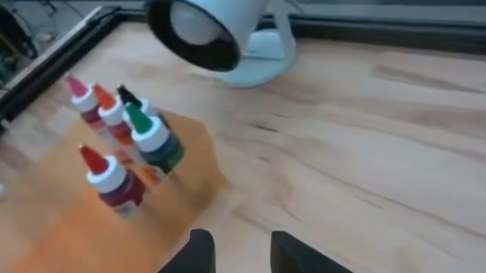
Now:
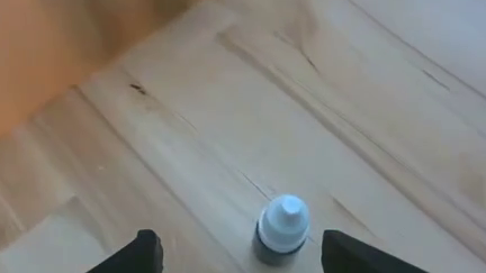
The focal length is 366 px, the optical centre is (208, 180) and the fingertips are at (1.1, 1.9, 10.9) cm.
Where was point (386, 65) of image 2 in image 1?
[340, 203]
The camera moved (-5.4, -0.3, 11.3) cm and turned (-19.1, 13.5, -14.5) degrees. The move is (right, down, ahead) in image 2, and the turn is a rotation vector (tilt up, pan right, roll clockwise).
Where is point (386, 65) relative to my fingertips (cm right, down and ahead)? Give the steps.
Match in image 1: (340, 203)
Lens distortion: small
With the camera's turn undone = (340, 203) rotated by (19.1, -13.5, 14.5) degrees = (256, 103)
Disparity in x = 256 - 386 = -130 px
Pixels from centre = 256 - 208 = 48 px
Depth = (focal length × move right - pixels from centre × move ahead) / disparity = (366 × (-5.4) - 48 × 11.3) / (-130) = (-1976.4 - 542.4) / (-130) = -2518.8 / (-130) = 19.4 cm
Right of the camera = (x - centre x) × depth / focal length = (386 - 208) × 19.4 / 366 = 9.4 cm
Down from the camera = (y - centre y) × depth / focal length = (65 - 180) × 19.4 / 366 = -6.1 cm
Offset = (right, down, depth) - fingertips = (9.4, -6.1, 19.4) - (1.1, 1.9, 10.9) = (8.3, -8.0, 8.5) cm
Between the fingers? no
